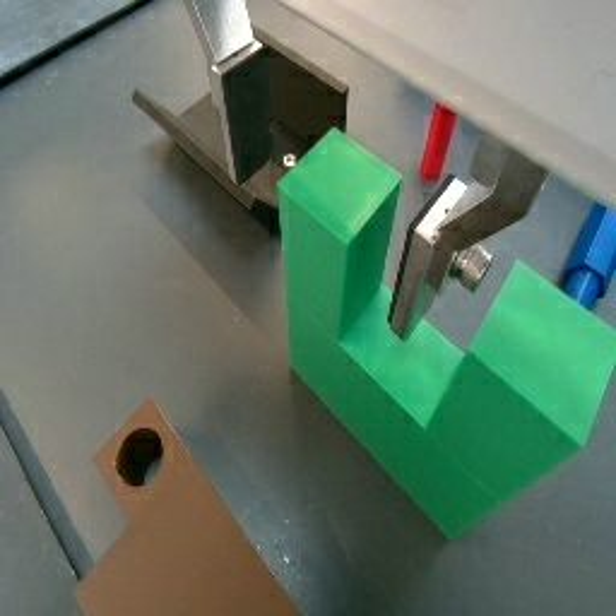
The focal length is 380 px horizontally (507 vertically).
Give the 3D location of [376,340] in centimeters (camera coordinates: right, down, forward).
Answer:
(3.0, 1.0, 15.1)

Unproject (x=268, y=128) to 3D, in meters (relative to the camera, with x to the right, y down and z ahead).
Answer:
(-0.015, -0.062, 0.172)

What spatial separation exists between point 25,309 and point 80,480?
9.7 centimetres

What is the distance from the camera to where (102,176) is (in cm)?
27.5

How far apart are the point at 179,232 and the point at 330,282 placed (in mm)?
153

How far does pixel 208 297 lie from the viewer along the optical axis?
228 millimetres

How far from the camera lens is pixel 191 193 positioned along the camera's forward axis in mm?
265

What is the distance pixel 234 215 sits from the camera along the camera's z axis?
25.6cm

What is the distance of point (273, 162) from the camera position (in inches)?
10.61

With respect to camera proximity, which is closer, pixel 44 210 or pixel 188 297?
pixel 188 297

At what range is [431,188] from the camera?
0.263 meters

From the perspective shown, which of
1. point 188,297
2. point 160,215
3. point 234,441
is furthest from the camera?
point 160,215

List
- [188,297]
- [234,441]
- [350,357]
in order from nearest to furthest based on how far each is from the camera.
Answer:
1. [350,357]
2. [234,441]
3. [188,297]

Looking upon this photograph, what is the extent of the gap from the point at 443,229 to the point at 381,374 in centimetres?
5.5

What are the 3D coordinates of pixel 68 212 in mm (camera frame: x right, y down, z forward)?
(-162, -50, 260)

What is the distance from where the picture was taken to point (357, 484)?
18.1 cm

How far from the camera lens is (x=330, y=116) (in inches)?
9.72

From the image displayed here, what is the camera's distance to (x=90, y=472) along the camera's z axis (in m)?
0.185

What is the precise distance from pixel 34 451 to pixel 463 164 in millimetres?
299

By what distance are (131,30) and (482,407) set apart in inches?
15.89

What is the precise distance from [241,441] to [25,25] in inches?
13.82

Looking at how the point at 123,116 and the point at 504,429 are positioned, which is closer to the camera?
the point at 504,429

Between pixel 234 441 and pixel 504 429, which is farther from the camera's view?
pixel 234 441
